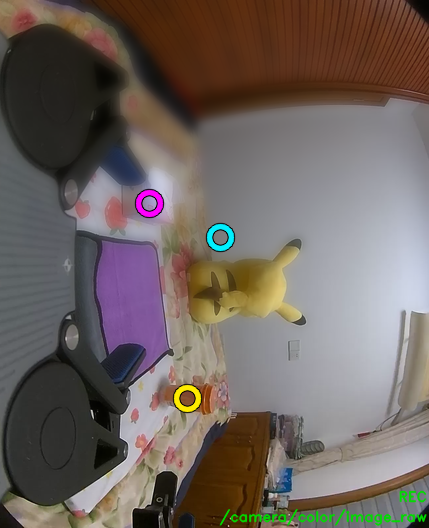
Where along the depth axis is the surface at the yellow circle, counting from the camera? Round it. Approx. 53 centimetres.
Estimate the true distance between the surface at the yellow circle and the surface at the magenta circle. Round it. Approx. 45 centimetres.
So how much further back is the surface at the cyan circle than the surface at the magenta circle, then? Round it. Approx. 139 centimetres.
